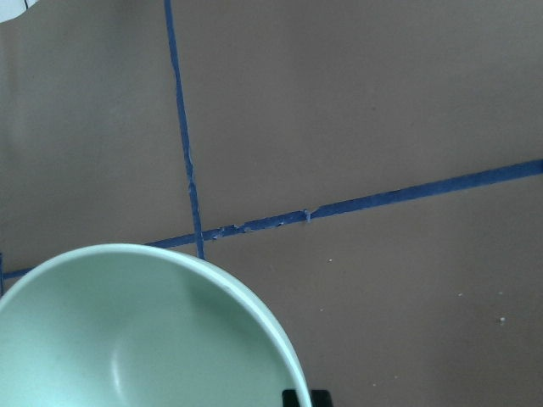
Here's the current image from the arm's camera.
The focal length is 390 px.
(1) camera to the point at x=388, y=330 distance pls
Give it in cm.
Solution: Roughly 31.0 cm.
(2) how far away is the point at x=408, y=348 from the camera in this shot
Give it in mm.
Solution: Roughly 302 mm.
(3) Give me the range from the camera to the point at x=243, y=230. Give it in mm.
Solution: Roughly 384 mm.
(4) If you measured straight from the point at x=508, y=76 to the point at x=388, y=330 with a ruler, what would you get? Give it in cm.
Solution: Roughly 20.8 cm.
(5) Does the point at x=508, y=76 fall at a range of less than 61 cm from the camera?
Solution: Yes.
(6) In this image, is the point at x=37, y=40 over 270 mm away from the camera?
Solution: Yes.
